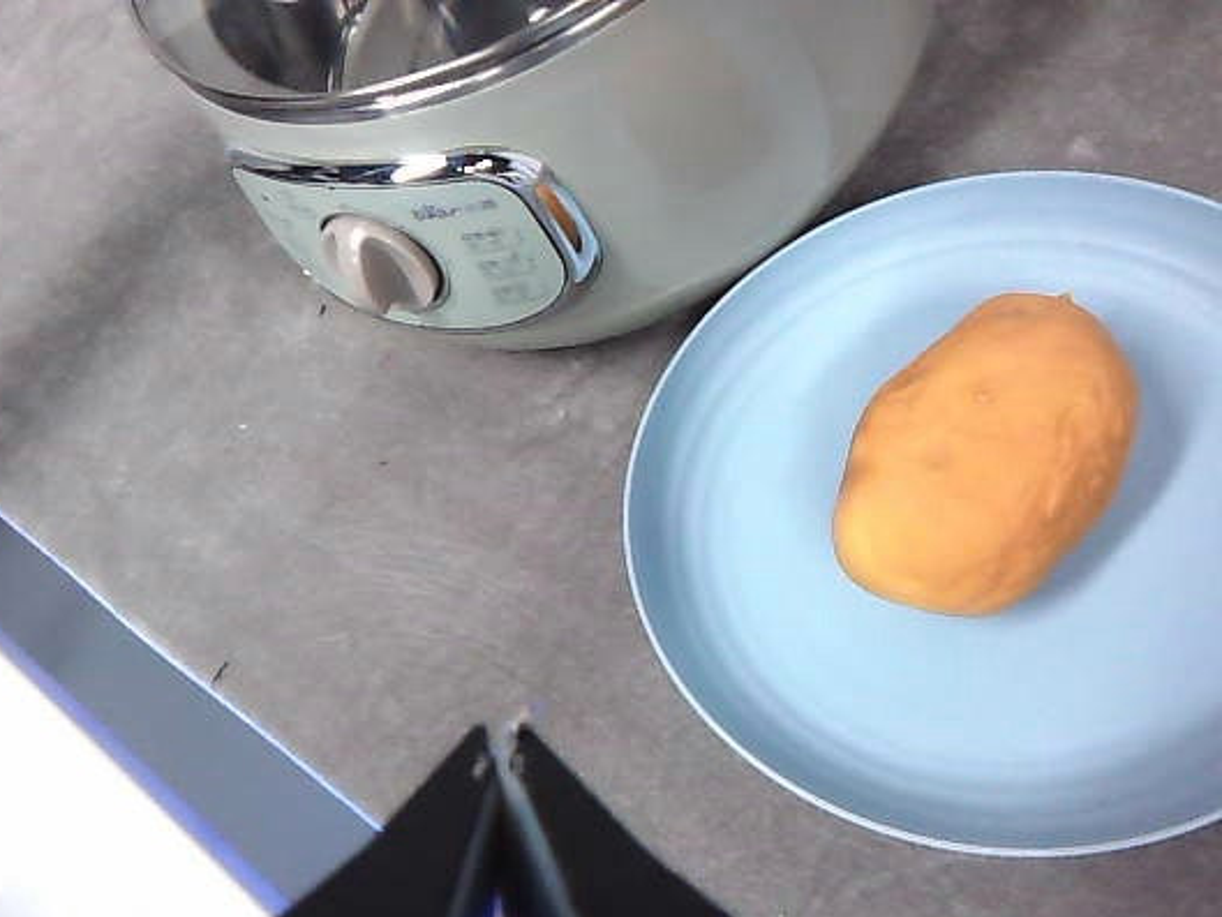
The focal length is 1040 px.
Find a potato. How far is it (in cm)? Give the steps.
Position in the image: (989, 453)
Edges: (865, 588), (1107, 328)
Apparent size = √((1107 − 865)² + (588 − 328)²) = 355 px
Actual size ≈ 8.9 cm
Depth = focal length × actual size / apparent size = 1040 × 8.9 / 355 = 26.1 cm
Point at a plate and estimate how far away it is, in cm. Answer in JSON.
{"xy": [761, 627], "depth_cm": 31.5}
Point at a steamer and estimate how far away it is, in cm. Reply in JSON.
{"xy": [714, 162], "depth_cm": 29.9}
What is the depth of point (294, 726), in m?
0.373
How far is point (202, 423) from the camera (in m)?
0.448
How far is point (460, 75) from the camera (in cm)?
26.3
